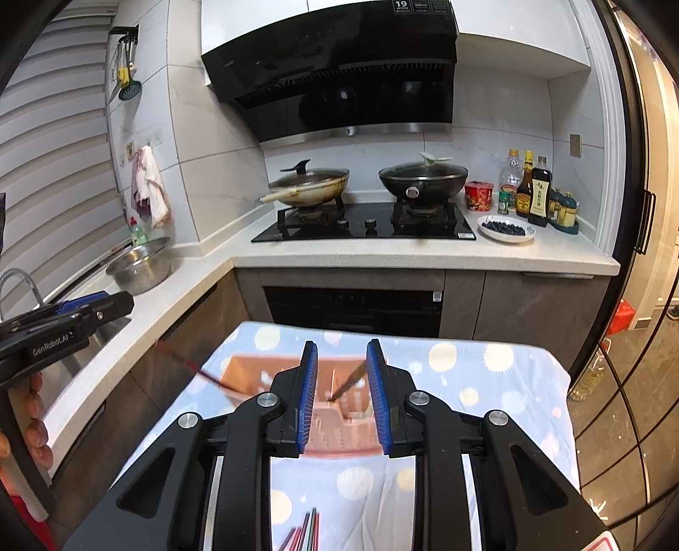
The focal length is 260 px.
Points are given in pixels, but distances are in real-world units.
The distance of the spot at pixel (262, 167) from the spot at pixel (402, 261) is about 36.5 inches.
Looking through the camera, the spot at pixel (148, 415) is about 18.9 inches away.
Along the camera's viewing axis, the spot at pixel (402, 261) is 27.1 inches out.
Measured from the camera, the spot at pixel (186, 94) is 25.0 inches away.
